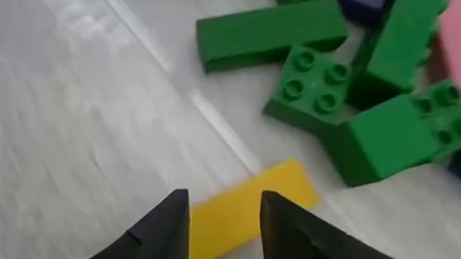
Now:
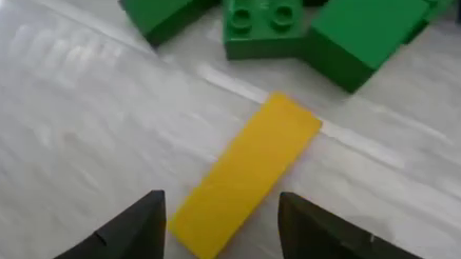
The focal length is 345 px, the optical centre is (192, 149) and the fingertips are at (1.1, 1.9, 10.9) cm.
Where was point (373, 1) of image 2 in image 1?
[401, 126]
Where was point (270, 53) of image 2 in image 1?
[300, 124]
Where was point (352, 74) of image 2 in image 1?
[358, 173]
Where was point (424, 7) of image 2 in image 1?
[434, 149]
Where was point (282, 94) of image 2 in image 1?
[296, 161]
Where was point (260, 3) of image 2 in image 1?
[313, 82]
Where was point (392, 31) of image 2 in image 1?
[405, 155]
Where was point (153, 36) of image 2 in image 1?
[210, 63]
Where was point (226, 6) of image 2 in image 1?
[285, 71]
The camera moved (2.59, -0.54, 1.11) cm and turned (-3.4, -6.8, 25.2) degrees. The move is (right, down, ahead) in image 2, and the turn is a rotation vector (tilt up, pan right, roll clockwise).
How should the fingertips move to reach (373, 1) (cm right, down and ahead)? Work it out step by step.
Match in image 1: (401, 126)
Lens distortion: small
With the camera's turn undone = (401, 126) rotated by (3.4, 6.8, -25.2) degrees = (425, -2)
Parallax in x = 425 − 373 = 52 px
Pixels from centre = 425 − 192 = 233 px
Depth = (focal length × move right − pixels from centre × move ahead) / parallax = (345 × 2.59 − 233 × 1.11) / 52 = (893.55 − 258.63) / 52 = 634.92 / 52 = 12.2 cm
Right of the camera = (x − centre x) × depth / focal length = (373 − 192) × 12.2 / 345 = 6.4 cm
Down from the camera = (y − centre y) × depth / focal length = (1 − 149) × 12.2 / 345 = -5.2 cm
From the fingertips = (right, down, depth) − fingertips = (6.4, -5.2, 12.2) − (1.1, 1.9, 10.9) = (5.3, -7.1, 1.3) cm
Between the fingers? no
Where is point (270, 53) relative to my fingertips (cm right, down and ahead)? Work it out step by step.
Match in image 1: (300, 124)
Lens distortion: small
With the camera's turn undone = (300, 124) rotated by (3.4, 6.8, -25.2) degrees = (320, 47)
Parallax in x = 320 − 270 = 50 px
Pixels from centre = 320 − 192 = 128 px
Depth = (focal length × move right − pixels from centre × move ahead) / parallax = (345 × 2.59 − 128 × 1.11) / 50 = (893.55 − 142.08) / 50 = 751.47 / 50 = 15.0 cm
Right of the camera = (x − centre x) × depth / focal length = (270 − 192) × 15.0 / 345 = 3.4 cm
Down from the camera = (y − centre y) × depth / focal length = (53 − 149) × 15.0 / 345 = -4.2 cm
From the fingertips = (right, down, depth) − fingertips = (3.4, -4.2, 15.0) − (1.1, 1.9, 10.9) = (2.3, -6.1, 4.1) cm
Between the fingers? no
